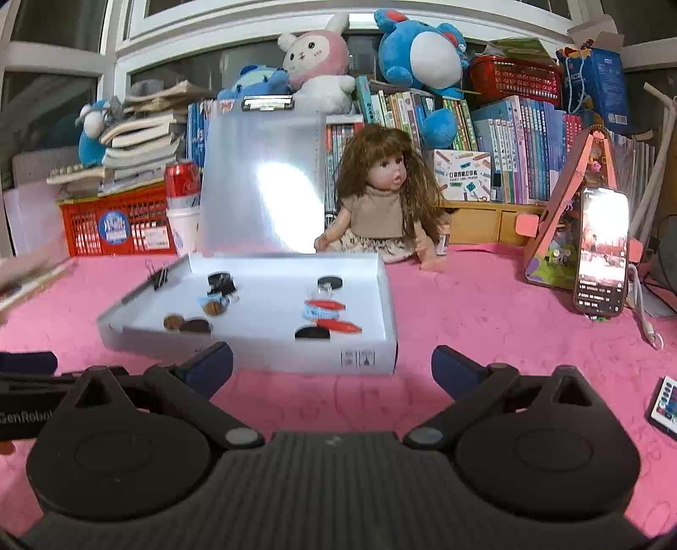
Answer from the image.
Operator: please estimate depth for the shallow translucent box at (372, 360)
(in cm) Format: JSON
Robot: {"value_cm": 24.0}
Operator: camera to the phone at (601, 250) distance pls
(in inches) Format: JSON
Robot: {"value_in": 11.8}
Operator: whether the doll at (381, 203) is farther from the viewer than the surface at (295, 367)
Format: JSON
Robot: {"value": true}
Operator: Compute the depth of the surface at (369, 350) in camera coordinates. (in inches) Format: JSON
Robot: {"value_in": 9.4}
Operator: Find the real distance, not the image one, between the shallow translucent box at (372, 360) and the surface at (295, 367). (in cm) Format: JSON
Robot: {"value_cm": 6.4}
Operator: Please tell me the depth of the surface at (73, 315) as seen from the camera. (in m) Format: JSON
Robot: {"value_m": 0.330}
